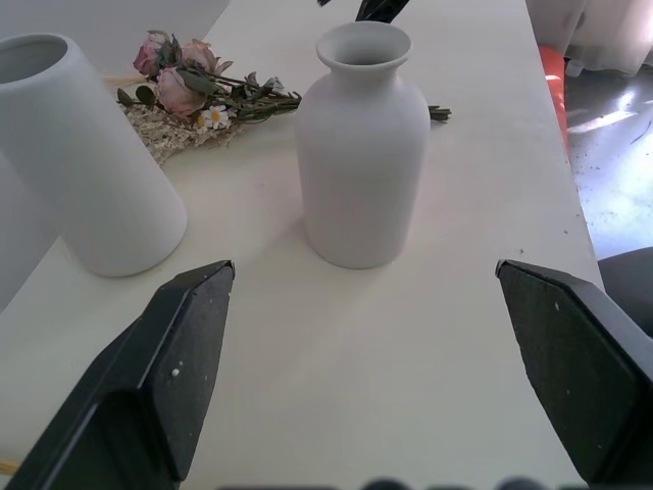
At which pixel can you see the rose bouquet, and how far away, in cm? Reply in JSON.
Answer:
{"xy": [199, 92], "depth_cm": 32.1}

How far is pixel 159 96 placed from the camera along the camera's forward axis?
0.32m

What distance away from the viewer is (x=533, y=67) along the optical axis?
41.5 centimetres

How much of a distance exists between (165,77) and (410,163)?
0.709ft

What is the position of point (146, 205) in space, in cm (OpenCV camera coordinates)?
(-11.5, -2.7, 25.4)

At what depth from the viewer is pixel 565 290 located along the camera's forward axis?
74mm

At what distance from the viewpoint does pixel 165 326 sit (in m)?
0.07

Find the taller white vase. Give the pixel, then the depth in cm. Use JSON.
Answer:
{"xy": [82, 153], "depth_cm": 21.0}

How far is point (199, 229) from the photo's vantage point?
0.30m

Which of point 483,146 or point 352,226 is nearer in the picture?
point 352,226

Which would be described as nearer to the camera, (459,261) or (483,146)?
(459,261)

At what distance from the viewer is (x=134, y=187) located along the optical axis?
242 mm

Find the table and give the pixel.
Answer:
(468,336)

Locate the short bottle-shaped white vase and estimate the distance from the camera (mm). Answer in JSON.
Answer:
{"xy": [362, 153], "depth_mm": 199}

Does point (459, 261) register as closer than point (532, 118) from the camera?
Yes

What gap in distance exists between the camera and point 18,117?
0.606ft

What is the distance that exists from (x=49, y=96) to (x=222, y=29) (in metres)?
0.36

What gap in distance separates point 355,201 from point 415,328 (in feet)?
0.28

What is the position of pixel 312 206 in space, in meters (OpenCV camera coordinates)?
(-0.009, -0.025, 0.241)

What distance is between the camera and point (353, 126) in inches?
7.58

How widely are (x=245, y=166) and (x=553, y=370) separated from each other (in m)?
0.30
